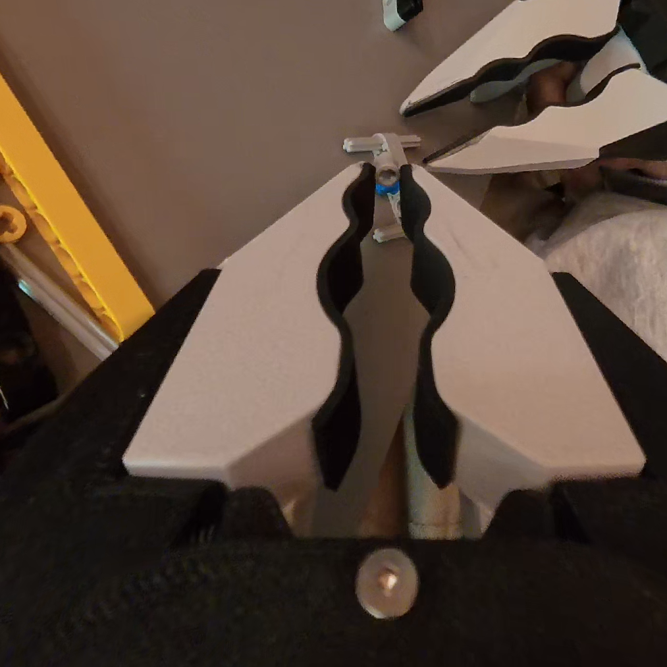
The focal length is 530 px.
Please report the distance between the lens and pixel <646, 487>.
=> approx. 2.5 in
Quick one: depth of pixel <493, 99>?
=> approx. 9.3 in
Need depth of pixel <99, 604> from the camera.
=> approx. 2.3 in
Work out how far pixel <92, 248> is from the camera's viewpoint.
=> approx. 4.5 in
